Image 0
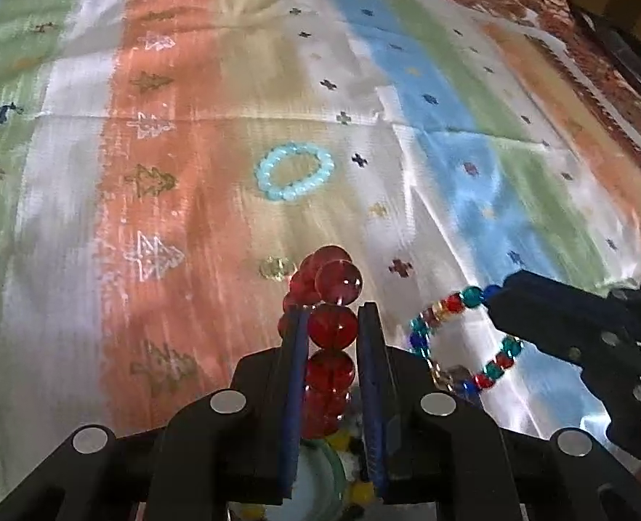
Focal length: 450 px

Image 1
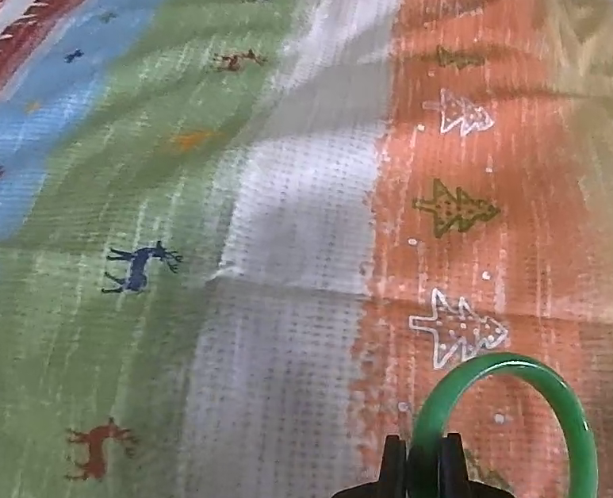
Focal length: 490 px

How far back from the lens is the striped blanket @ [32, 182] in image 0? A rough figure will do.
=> Roughly 11 in.
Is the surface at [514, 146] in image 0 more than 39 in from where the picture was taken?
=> No
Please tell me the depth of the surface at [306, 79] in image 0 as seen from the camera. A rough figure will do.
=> Its depth is about 18 in.
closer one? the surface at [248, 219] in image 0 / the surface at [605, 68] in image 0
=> Pretty sure it's the surface at [248, 219] in image 0.
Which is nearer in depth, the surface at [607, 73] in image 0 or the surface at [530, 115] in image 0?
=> The surface at [530, 115] in image 0 sits closer.
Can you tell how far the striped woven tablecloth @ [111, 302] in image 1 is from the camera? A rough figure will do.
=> That's 8 in.
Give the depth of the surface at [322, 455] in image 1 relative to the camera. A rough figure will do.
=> That's 7 in.
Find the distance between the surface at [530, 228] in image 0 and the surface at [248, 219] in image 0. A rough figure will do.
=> Around 12 in.
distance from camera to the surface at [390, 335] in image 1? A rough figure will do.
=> Roughly 8 in.
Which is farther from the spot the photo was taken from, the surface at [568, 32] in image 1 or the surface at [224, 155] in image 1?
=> That would be the surface at [568, 32] in image 1.
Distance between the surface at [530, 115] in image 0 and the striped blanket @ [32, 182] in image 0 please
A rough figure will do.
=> I get 26 in.
